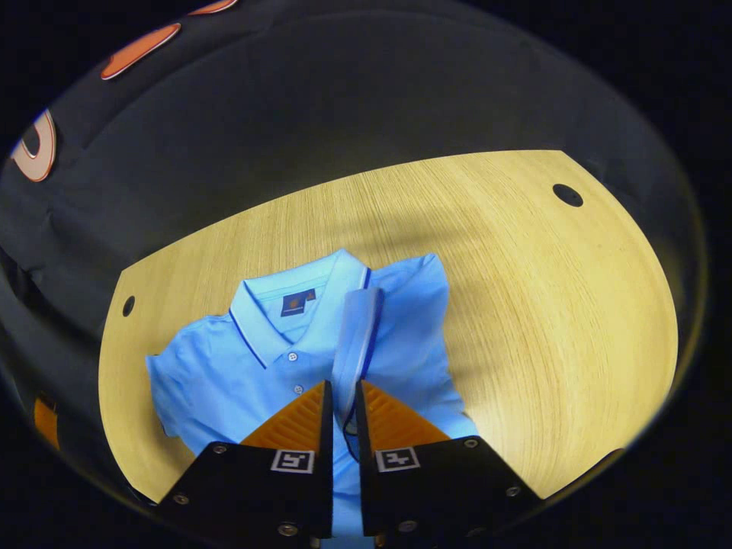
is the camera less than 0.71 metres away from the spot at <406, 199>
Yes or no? Yes.
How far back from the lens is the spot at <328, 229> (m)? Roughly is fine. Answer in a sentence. I'd say 0.31 metres.
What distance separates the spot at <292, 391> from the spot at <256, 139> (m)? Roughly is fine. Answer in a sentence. That's roughly 0.34 metres.
